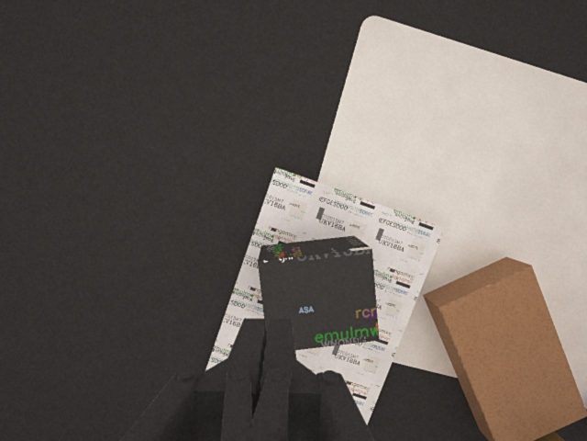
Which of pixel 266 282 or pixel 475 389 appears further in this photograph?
pixel 475 389

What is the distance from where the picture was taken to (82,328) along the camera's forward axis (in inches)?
11.88

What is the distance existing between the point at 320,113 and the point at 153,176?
0.146 m

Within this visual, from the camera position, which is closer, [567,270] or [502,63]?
[502,63]

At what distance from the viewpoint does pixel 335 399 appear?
95 mm

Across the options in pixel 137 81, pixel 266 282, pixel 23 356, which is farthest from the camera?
pixel 23 356

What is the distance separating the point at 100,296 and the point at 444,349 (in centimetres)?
30.3

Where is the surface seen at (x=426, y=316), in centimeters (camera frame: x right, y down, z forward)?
(11.7, 8.5, 31.3)

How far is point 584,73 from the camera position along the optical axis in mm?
297

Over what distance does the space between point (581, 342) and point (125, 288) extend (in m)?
0.409

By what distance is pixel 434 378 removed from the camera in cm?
32.2

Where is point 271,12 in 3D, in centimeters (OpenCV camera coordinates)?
(-1.7, -16.4, 28.0)

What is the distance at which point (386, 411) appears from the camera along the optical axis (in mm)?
323

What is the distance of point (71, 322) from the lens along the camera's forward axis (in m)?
0.301

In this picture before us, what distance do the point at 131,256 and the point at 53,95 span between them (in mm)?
141

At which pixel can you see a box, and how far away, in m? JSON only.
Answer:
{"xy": [321, 290], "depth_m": 0.232}

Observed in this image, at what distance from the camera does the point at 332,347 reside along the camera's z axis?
296 millimetres

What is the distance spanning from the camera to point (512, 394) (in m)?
0.290
